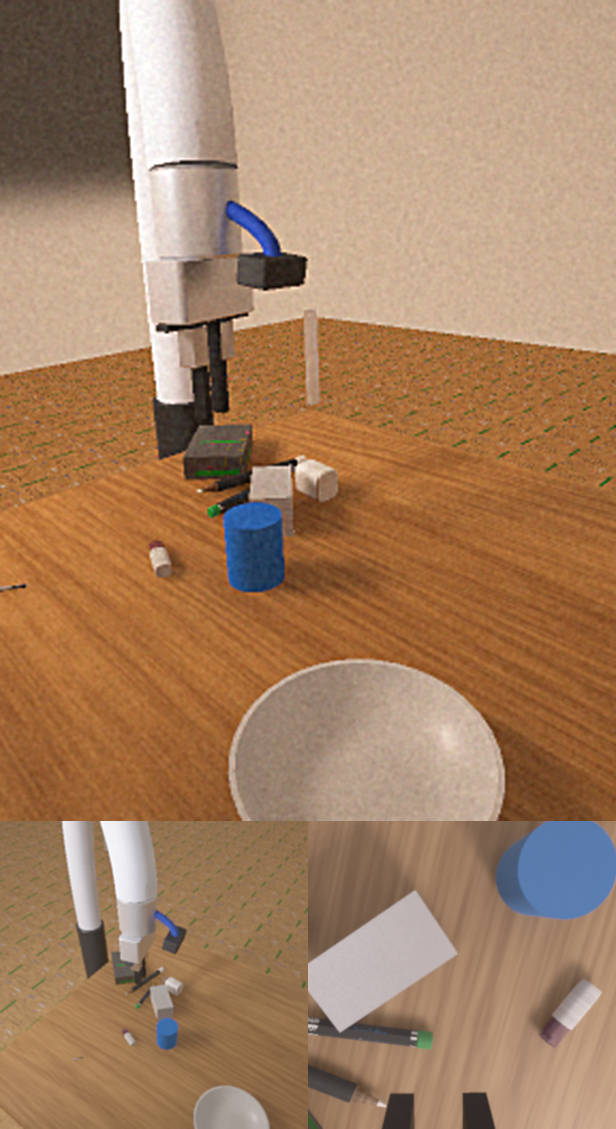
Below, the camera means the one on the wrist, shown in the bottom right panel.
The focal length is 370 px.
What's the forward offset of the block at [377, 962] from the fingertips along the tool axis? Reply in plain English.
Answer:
For the fingertips to be even with the block at [377, 962], the arm must advance 69 mm.
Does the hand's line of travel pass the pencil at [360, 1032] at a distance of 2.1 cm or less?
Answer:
Nope.
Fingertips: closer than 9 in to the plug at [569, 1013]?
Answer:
Yep.
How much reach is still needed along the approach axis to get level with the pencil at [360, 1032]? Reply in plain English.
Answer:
To be level with the pencil at [360, 1032], the gripper must still advance 96 mm.
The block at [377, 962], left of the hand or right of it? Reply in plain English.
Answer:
To reach the block at [377, 962], the hand has to go left.
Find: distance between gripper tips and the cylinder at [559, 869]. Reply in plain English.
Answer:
Right now, the cylinder at [559, 869] is 115 mm from the gripper tips.
